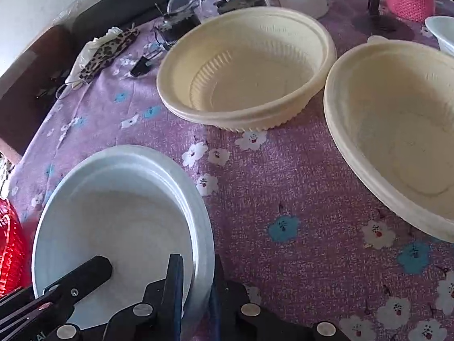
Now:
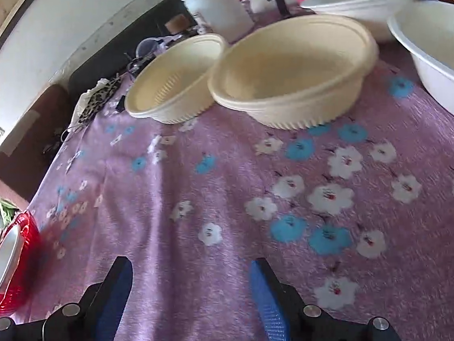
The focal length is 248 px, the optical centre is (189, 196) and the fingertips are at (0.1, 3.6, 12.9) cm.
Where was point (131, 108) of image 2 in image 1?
[164, 92]
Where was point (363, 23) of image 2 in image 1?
out of view
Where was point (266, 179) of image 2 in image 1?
[371, 294]
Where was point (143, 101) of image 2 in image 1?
[181, 84]
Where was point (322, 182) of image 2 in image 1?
[427, 315]
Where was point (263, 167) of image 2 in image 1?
[371, 273]
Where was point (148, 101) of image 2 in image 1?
[186, 84]
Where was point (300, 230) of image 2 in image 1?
out of view
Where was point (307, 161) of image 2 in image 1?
[419, 278]
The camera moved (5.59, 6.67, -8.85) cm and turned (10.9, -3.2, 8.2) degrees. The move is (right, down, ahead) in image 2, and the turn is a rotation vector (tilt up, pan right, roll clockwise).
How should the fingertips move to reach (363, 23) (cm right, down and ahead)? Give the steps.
In image 1: out of view, so can't triangulate
Depth by eye ≈ 13.9 cm
Right of the camera ≈ 15.7 cm
Down from the camera ≈ -15.6 cm
Offset = (right, down, depth) − fingertips = (15.7, -15.6, 13.9) − (0.1, 3.6, 12.9) = (15.6, -19.2, 1.0) cm
Between the fingers? no
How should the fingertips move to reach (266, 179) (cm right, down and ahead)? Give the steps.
In image 1: (371, 294)
Lens distortion: too large to triangulate
Depth by eye ≈ 17.2 cm
Right of the camera ≈ 5.5 cm
Down from the camera ≈ -1.2 cm
Offset = (right, down, depth) − fingertips = (5.5, -1.2, 17.2) − (0.1, 3.6, 12.9) = (5.4, -4.8, 4.3) cm
Between the fingers? no
